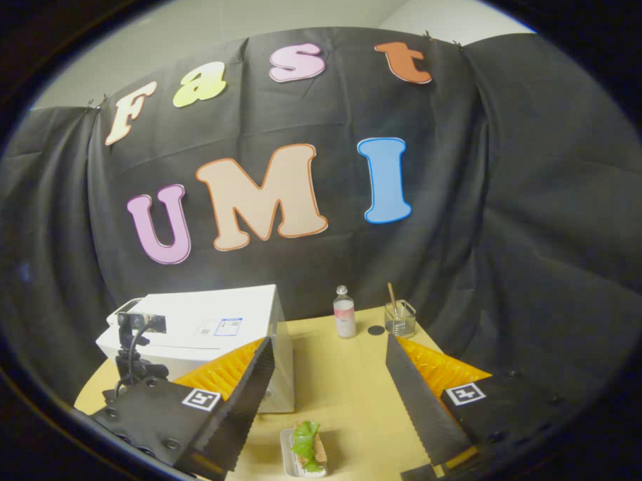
Query: Ranking the small dark disc near (375, 330) and the table near (355, 389) by distance from the camera, which comes out farther?
Result: the small dark disc
Query: Which one is closer up, the point near (212, 325) or the spot at pixel (378, 189)?
Result: the point near (212, 325)
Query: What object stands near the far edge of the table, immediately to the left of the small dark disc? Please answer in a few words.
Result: A small bottle
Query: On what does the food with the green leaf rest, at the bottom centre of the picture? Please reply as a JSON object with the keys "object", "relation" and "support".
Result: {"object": "food with green leaf", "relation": "on", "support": "small white dish"}
Query: Need the farther of the spot at pixel (156, 274) and the spot at pixel (172, 297) from the camera.
Result: the spot at pixel (156, 274)
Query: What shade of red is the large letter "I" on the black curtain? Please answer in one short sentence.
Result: The letter "I" is not red; it is blue.
